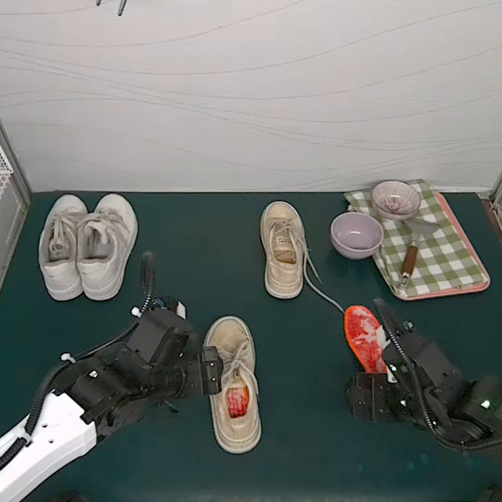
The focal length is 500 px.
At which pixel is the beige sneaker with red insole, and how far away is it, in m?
(281, 223), 1.079 m
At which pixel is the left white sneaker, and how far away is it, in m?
(58, 249), 1.040 m
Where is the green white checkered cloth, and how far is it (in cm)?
(433, 264), 109.9 cm
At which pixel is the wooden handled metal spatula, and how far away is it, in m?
(419, 230), 1.136 m
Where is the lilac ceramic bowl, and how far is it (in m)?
(355, 235), 1.125 m
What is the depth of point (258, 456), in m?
0.855
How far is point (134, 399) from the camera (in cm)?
56.3
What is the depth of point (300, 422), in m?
0.875
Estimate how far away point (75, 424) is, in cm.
50.8
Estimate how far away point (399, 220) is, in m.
1.180
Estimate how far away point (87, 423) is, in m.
0.511
